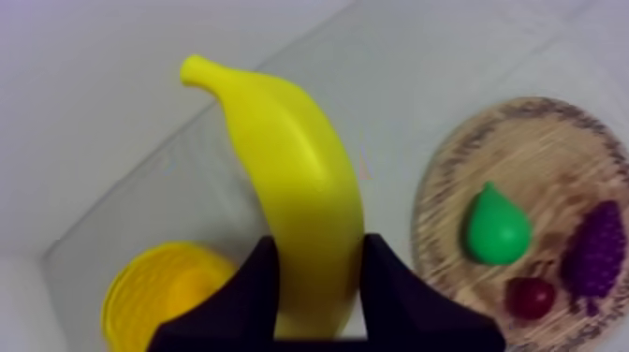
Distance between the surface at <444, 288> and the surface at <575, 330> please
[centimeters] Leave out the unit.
18.6

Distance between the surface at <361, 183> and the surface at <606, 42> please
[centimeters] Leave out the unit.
43.1

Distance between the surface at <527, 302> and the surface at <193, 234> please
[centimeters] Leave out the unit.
41.2

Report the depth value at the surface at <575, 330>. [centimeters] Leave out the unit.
32.0

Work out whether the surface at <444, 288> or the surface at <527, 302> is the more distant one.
surface at <444, 288>

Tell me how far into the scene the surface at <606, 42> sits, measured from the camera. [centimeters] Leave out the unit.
37.7

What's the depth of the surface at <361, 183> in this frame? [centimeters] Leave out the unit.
42.0

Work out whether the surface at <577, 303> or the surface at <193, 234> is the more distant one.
surface at <193, 234>

